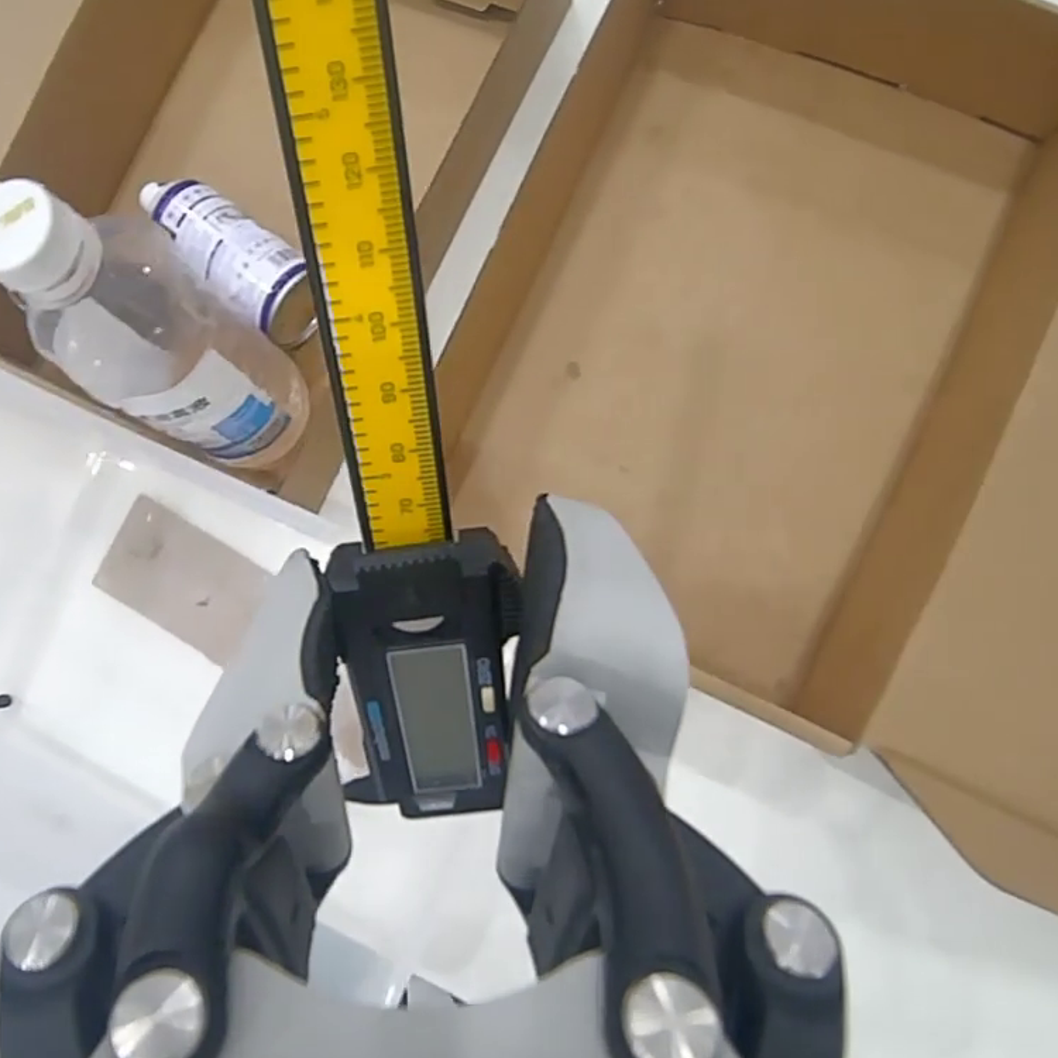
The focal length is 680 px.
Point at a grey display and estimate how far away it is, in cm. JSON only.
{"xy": [426, 677], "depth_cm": 12.3}
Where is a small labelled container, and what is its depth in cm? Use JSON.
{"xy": [251, 270], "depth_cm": 32.6}
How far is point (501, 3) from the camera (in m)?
0.345
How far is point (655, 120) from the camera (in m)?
0.340
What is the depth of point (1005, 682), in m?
0.252
